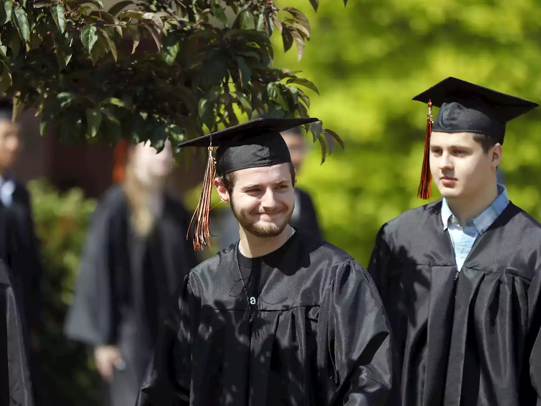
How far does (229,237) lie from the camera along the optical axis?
12.9 meters

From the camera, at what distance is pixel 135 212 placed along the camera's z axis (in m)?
13.2

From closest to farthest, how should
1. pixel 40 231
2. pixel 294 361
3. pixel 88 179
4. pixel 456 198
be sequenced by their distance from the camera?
pixel 294 361 < pixel 456 198 < pixel 40 231 < pixel 88 179

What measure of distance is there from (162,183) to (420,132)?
347 centimetres

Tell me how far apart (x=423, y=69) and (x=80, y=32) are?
928 cm

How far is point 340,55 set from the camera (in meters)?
16.2

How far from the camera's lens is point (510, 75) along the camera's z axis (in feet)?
51.0

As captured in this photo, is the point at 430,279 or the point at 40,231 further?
the point at 40,231

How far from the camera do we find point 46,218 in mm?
15100

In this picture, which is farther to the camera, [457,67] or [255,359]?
[457,67]

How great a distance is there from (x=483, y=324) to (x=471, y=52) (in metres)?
8.09

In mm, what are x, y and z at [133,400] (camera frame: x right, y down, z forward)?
(-884, 1275, 12565)

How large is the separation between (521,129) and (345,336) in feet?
32.4

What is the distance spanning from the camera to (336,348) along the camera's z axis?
6.57 meters

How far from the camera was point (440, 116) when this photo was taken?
8318 mm

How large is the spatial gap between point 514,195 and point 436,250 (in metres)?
7.98

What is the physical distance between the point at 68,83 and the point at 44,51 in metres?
0.16

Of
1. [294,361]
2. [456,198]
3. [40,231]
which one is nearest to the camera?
[294,361]

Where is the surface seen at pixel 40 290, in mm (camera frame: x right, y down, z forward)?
(-1550, 590, 13099)

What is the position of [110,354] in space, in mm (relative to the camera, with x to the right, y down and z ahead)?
(-1054, 995, 12769)

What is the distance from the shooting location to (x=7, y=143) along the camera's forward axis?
40.4ft

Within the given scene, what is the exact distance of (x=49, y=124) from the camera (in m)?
7.94

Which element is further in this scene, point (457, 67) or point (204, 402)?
point (457, 67)
